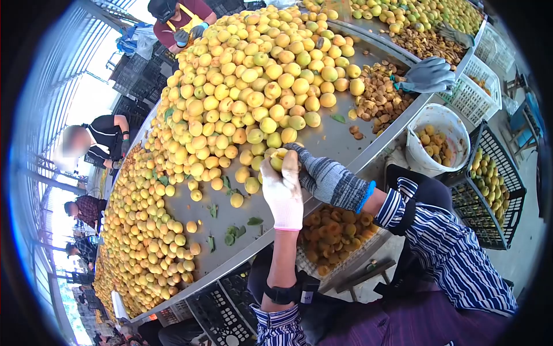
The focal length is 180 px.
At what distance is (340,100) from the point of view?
46.2cm

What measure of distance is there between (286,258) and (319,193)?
0.408ft

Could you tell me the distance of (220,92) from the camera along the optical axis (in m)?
0.453

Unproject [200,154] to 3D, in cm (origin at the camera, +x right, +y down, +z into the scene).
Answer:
(-26.3, -7.9, 53.3)

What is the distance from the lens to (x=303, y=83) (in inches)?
16.77

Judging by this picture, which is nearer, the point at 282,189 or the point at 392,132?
the point at 282,189

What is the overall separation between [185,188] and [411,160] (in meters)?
0.921

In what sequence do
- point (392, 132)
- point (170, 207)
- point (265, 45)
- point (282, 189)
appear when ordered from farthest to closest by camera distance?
point (170, 207), point (265, 45), point (392, 132), point (282, 189)

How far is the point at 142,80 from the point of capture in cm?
139.7

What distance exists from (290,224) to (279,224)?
1.9 cm

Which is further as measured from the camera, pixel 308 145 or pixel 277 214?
pixel 308 145

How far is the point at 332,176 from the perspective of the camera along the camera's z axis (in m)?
0.258

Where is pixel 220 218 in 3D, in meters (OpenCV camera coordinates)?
(-0.190, 0.123, 0.519)

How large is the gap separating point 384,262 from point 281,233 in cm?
63.3

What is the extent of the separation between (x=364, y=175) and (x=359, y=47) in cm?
55.1

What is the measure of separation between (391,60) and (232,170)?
646mm

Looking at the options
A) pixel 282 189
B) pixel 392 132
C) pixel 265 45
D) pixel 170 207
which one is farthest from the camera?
pixel 170 207

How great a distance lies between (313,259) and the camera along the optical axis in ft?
2.210

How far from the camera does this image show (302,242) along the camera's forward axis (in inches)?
28.11

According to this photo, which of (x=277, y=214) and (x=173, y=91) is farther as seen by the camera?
(x=173, y=91)

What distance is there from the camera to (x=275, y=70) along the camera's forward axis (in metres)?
0.437

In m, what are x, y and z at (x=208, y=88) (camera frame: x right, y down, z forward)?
(-0.221, -0.273, 0.453)

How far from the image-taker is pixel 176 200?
0.627 metres
